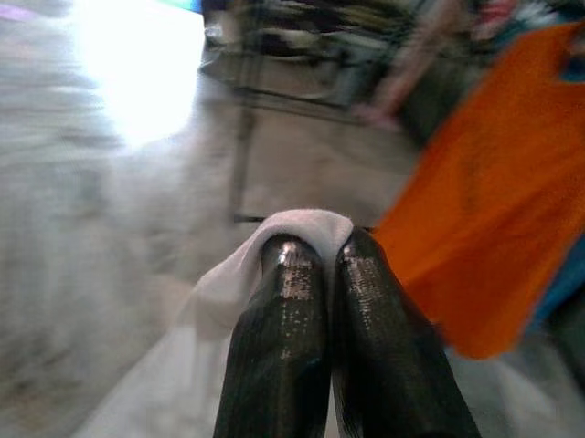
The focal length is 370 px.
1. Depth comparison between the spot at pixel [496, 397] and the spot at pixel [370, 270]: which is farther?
spot at pixel [496, 397]
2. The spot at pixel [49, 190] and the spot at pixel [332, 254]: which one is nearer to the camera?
spot at pixel [332, 254]
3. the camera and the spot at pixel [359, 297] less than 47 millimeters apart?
Nope.
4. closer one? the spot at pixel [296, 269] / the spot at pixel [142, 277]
spot at pixel [296, 269]
